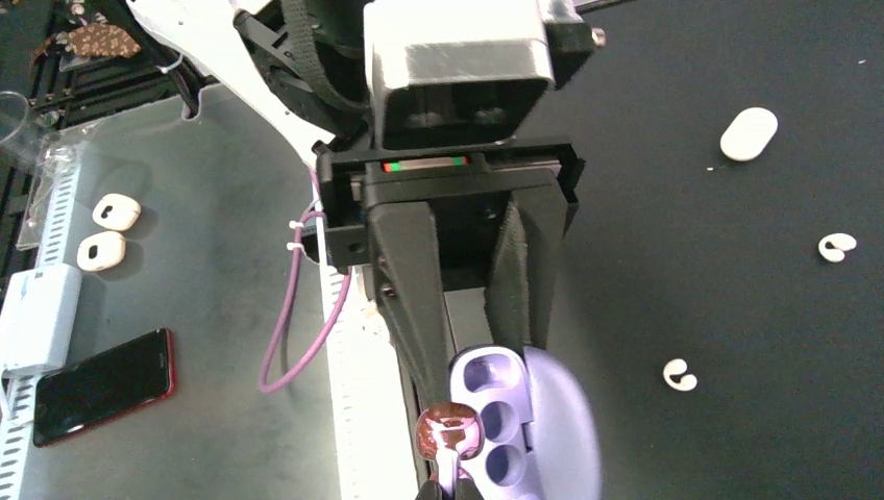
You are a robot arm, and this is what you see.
(1) Find the distance between the phone seen at (121, 379) and the camera.
Solution: Approximately 0.477 meters.
(2) How long do you think the phone seen at (121, 379) is?
Solution: Looks like 0.160 meters.
